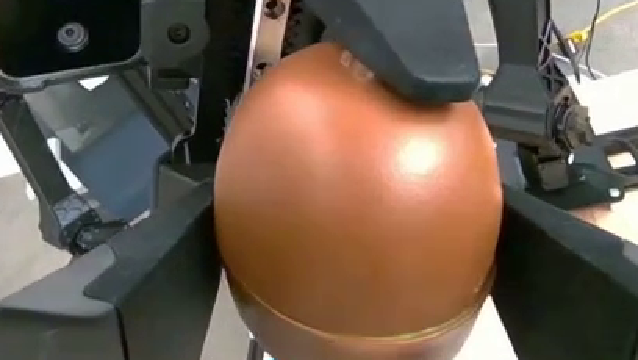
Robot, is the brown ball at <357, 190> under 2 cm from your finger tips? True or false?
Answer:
False.
